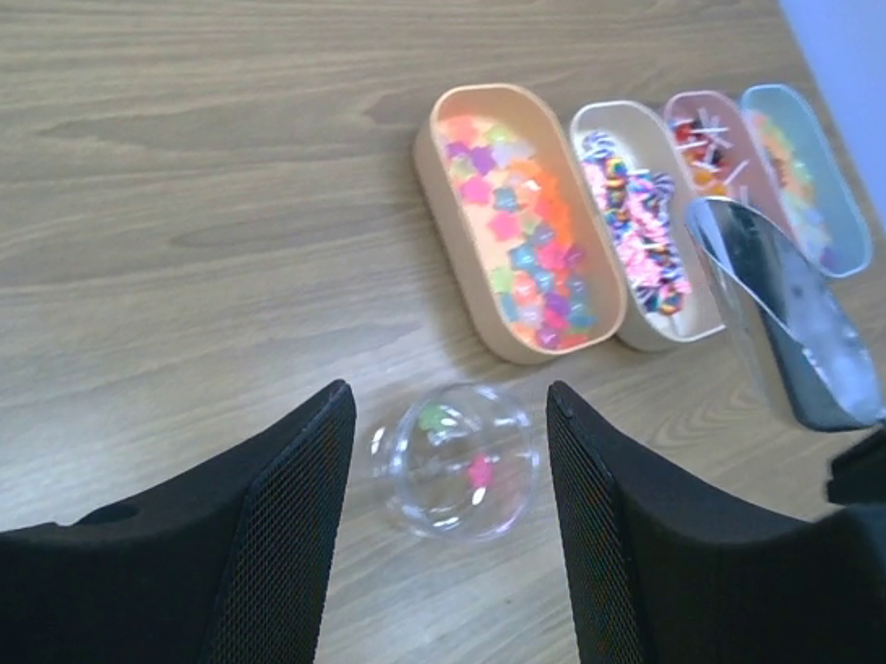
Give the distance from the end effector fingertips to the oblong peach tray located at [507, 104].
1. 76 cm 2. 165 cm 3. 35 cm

3

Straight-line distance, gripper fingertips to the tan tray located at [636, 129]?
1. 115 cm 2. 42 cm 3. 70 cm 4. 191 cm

2

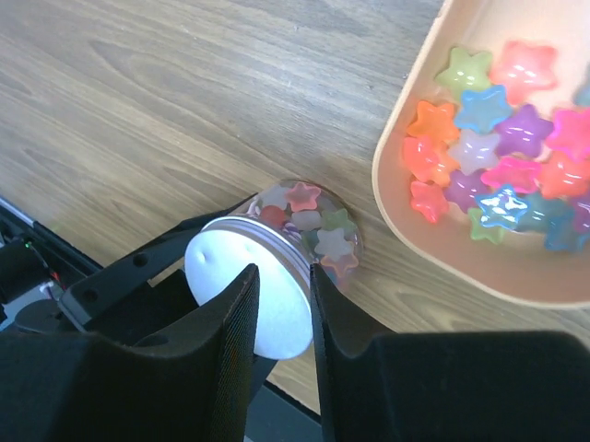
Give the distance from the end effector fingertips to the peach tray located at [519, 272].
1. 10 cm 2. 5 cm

1

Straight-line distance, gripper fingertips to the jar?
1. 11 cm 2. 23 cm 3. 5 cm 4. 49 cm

3

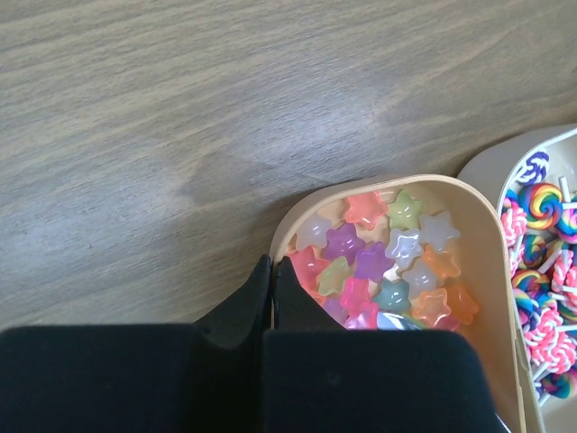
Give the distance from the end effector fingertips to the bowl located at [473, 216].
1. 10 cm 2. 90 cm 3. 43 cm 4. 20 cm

1

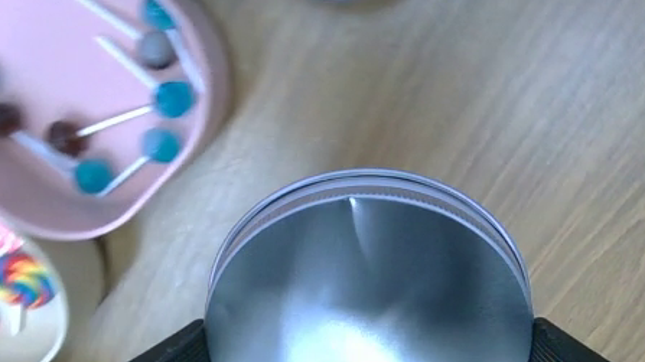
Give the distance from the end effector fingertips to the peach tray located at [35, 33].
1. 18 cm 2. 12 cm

1

